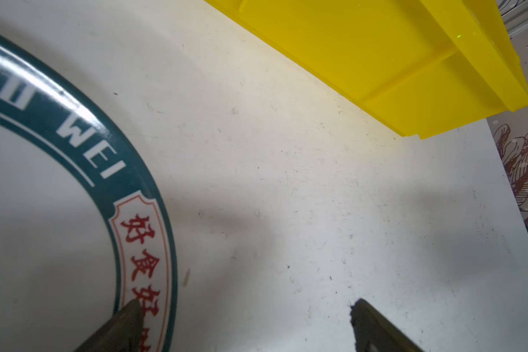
> If the robot grabbed at the view's centre and missed the yellow plastic bin at column 406, row 66, which way should the next attempt move, left or right?
right
> To slide the yellow plastic bin at column 406, row 66 away from the centre of the photo, which side of it should I push, left or right?
left
